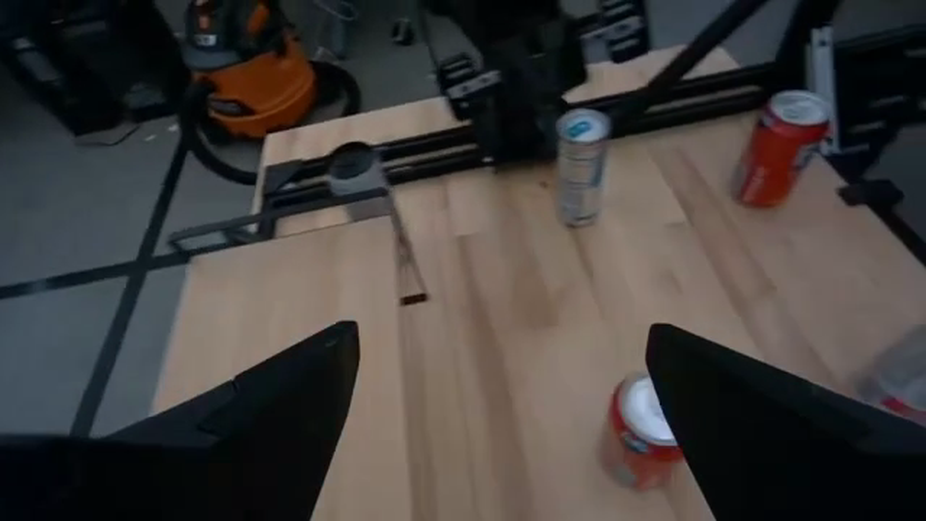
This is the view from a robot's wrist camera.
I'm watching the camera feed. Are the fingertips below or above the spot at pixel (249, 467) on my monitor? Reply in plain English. In the image, the fingertips are above the spot at pixel (249, 467).
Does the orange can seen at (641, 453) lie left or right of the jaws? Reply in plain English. The orange can seen at (641, 453)? right.
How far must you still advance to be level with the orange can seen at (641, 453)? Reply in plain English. Approximately 0.162 m.
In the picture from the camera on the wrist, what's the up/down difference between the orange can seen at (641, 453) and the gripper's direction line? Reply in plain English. Approximately 0.177 m down.
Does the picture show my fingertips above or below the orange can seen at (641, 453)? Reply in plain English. In the picture, the fingertips are above the orange can seen at (641, 453).
